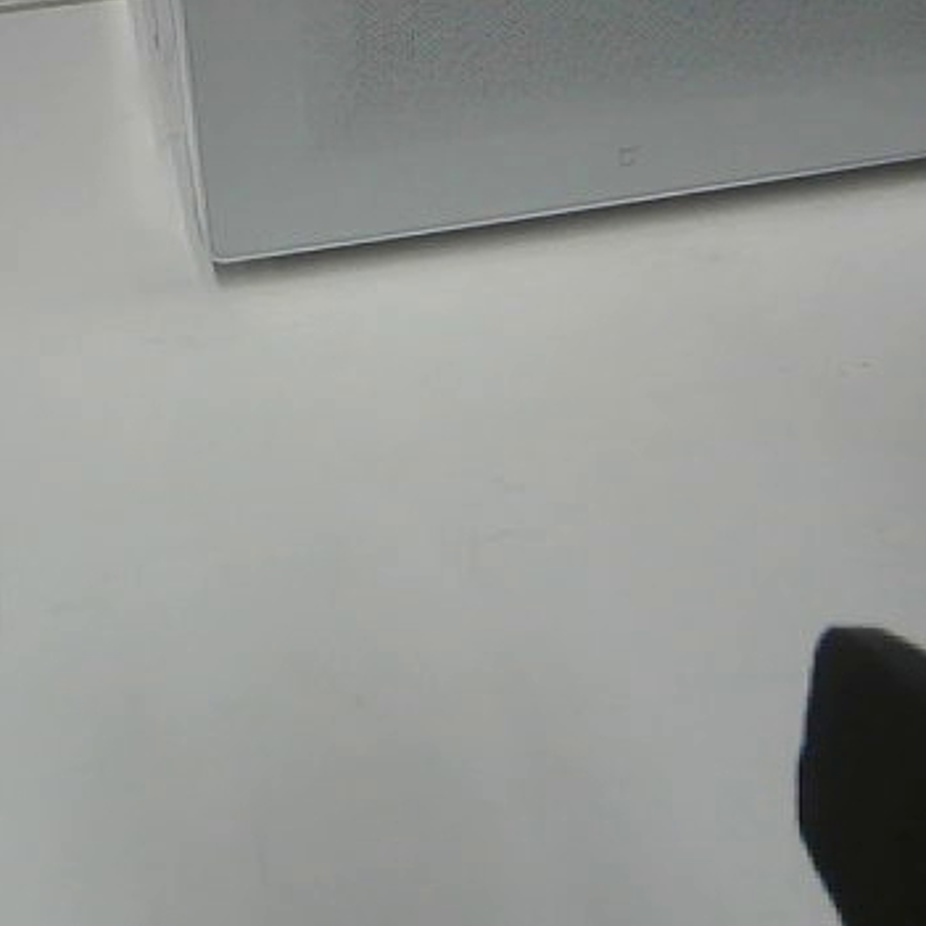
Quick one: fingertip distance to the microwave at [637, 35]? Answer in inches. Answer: About 16.5 in.
